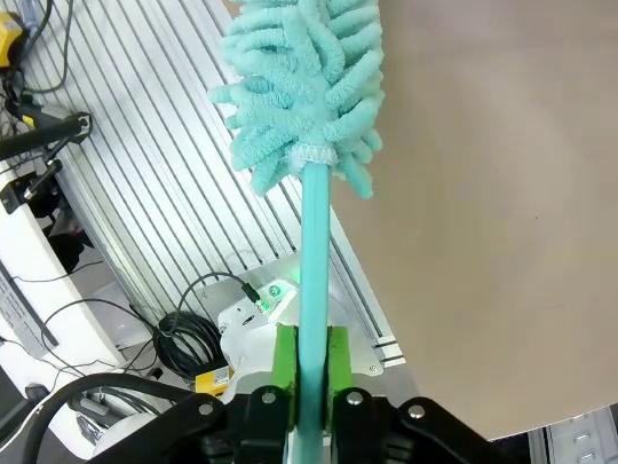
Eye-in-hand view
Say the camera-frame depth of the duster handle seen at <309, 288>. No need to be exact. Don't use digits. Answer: One hundred forty-five millimetres
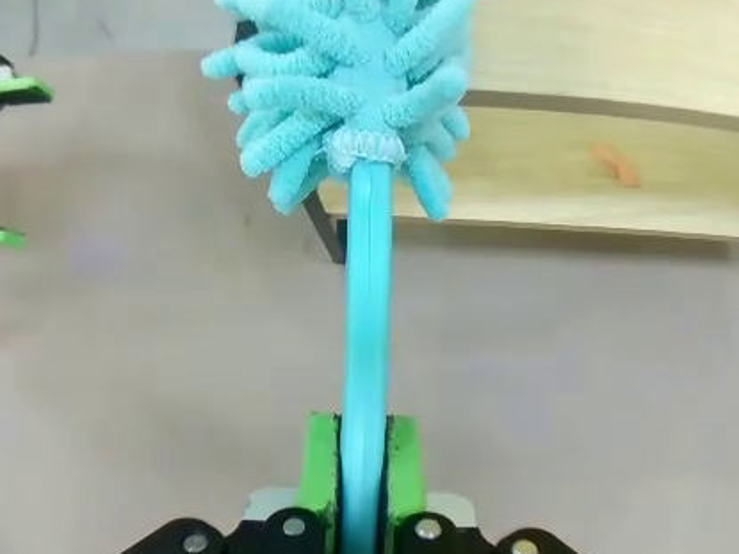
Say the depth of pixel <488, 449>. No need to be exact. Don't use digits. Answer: Five hundred nine millimetres
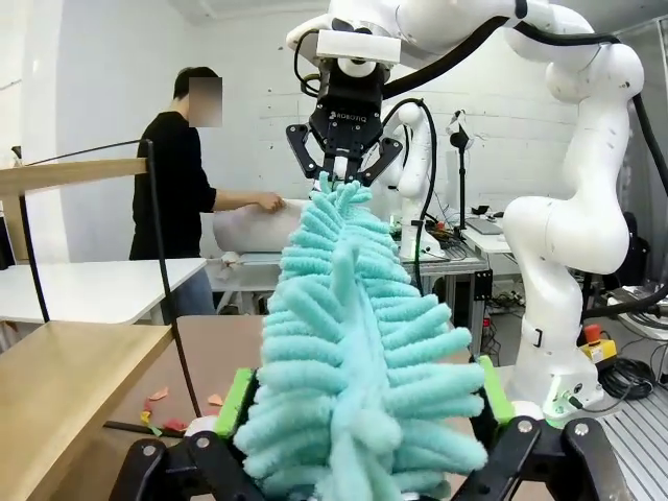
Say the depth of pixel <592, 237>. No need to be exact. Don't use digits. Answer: Four hundred sixty-eight millimetres
